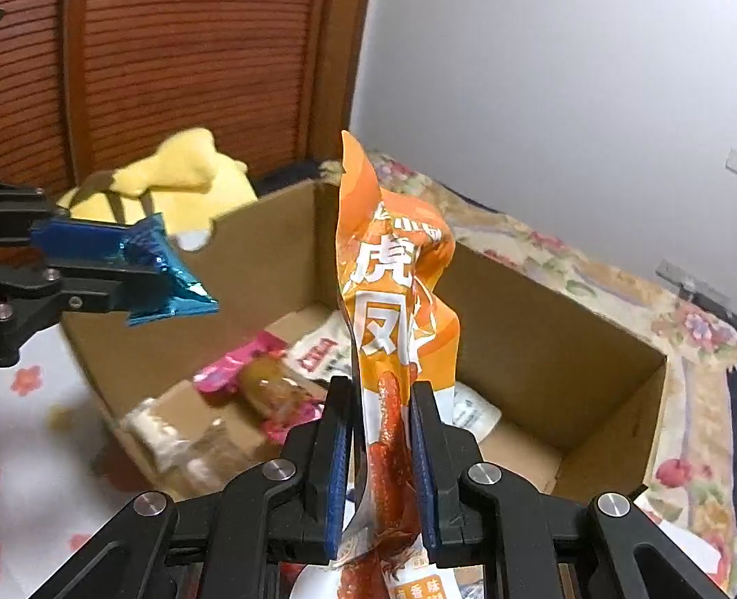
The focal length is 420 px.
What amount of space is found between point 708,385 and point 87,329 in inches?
44.42

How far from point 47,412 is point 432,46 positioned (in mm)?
2008

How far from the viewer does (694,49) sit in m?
1.05

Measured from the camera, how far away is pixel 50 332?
1.033ft

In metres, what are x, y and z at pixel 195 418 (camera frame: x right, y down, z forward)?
(-0.126, 0.088, 0.283)

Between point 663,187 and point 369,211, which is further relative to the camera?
point 663,187

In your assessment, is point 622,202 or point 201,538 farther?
point 622,202

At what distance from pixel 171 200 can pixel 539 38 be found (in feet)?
5.22

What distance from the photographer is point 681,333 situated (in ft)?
2.93

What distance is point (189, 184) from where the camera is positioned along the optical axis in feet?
2.13

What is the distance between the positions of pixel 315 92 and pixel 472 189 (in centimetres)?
107.9

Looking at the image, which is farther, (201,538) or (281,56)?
(281,56)

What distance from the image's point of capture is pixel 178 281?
6.43 inches

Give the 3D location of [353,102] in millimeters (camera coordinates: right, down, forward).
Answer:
(-86, -1056, 2106)

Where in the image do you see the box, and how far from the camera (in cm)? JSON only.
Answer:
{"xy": [535, 333], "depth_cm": 27.3}

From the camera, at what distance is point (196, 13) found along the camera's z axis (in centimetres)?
70.0

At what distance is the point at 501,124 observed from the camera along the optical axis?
1.71 meters

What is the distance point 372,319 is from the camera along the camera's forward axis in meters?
0.12
